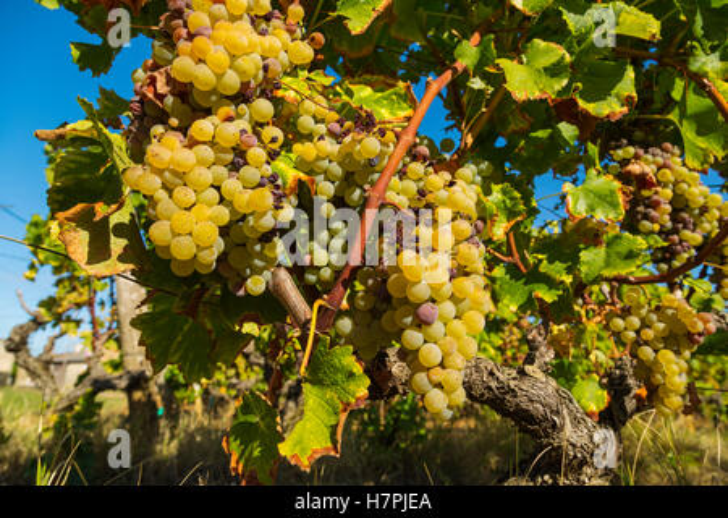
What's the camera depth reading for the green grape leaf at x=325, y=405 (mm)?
Roughly 371 mm.
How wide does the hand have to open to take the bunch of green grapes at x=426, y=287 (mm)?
Roughly 97 mm.
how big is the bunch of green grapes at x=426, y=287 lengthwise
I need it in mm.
Roughly 168 mm.
